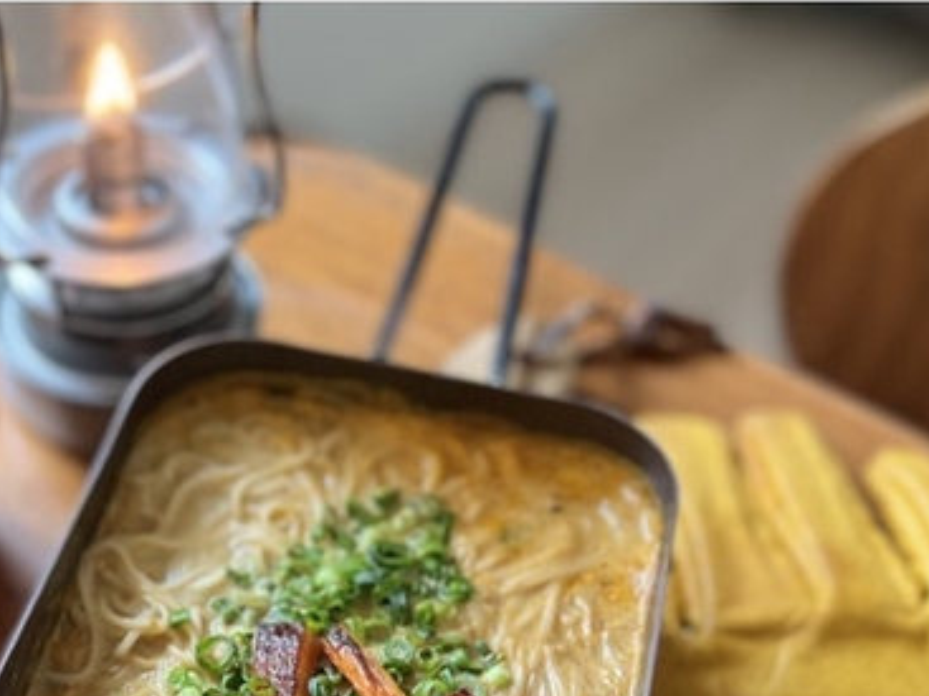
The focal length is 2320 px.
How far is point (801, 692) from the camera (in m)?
0.471
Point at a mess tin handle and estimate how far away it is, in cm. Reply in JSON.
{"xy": [525, 221], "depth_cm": 50.4}
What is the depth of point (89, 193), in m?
0.516
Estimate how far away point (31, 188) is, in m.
0.521
